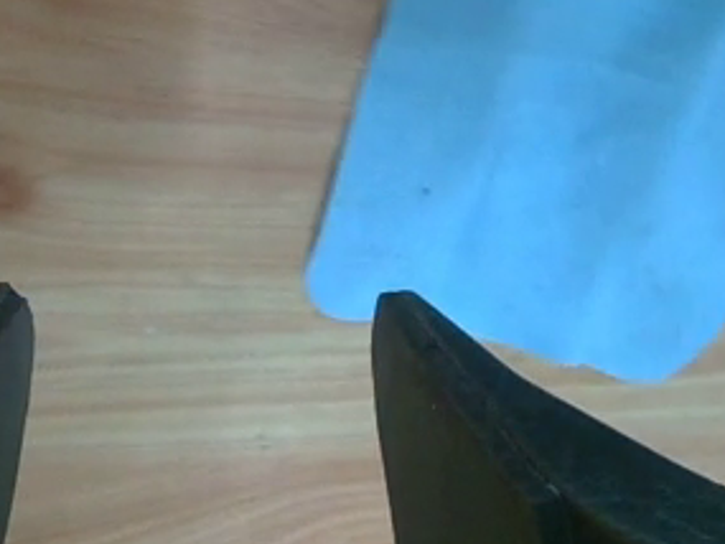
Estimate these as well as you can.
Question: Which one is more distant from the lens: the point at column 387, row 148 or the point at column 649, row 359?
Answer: The point at column 649, row 359.

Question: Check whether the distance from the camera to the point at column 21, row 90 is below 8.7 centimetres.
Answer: Nope.

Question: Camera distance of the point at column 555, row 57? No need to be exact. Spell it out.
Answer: Twenty-one centimetres.

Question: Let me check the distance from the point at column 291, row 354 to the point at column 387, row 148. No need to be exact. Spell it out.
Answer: Five centimetres.

